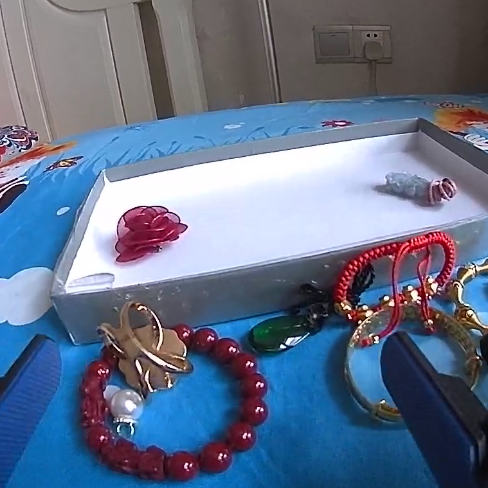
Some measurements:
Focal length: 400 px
Toward the green pendant: does the white headboard seen at column 17, row 50 go closer to the camera or farther from the camera? closer
Looking at the gripper camera image, is the red rose ornament wider than 3 inches? no
What depth direction, closer to the camera or farther from it, takes the red rose ornament to the gold flower brooch? closer
